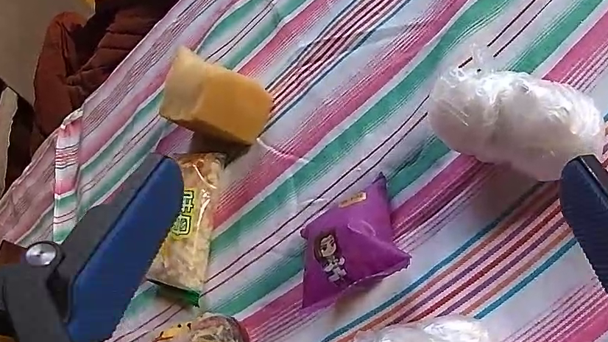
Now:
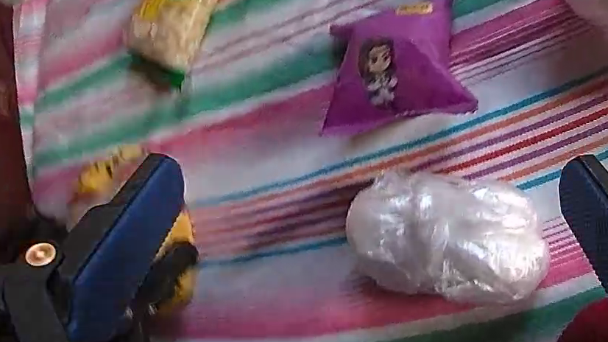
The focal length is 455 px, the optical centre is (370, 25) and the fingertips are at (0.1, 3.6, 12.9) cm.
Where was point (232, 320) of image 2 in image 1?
out of view
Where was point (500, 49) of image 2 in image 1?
[434, 210]
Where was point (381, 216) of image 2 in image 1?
out of view
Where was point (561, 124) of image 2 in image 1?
[500, 254]
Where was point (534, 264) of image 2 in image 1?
out of view
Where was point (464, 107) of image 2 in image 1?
[402, 265]
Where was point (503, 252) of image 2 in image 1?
out of view
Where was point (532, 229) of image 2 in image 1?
out of view
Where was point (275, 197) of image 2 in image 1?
out of view
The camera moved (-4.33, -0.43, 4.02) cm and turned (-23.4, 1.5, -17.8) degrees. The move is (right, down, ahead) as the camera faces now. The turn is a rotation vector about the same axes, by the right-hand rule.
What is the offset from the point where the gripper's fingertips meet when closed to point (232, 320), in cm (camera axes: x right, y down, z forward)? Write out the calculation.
Match in image 1: out of view, so can't triangulate
Depth ≈ 17.2 cm
Right of the camera ≈ -6.4 cm
Down from the camera ≈ 13.8 cm
Offset = (right, down, depth) - fingertips = (-6.4, 13.8, 17.2) - (0.1, 3.6, 12.9) = (-6.5, 10.2, 4.3) cm
Between the fingers? no
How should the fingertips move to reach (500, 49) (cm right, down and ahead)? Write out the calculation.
Match in image 1: (434, 210)
Lens distortion: significant, but it mostly cancels in the depth
With the camera's turn undone = (434, 210) rotated by (23.4, -1.5, 17.8) degrees = (390, 25)
Shift in x = 390 - 500 = -110 px
Pixels from centre = 390 - 370 = 20 px
Depth = (focal length * move right - pixels from centre * move ahead) / shift = (455 * (-4.33) - 20 * 4.02) / (-110) = (-1970.15 - 80.4) / (-110) = -2050.55 / (-110) = 18.6 cm
Right of the camera ≈ 5.5 cm
Down from the camera ≈ 1.0 cm
Offset = (right, down, depth) - fingertips = (5.5, 1.0, 18.6) - (0.1, 3.6, 12.9) = (5.4, -2.6, 5.7) cm
Between the fingers? no
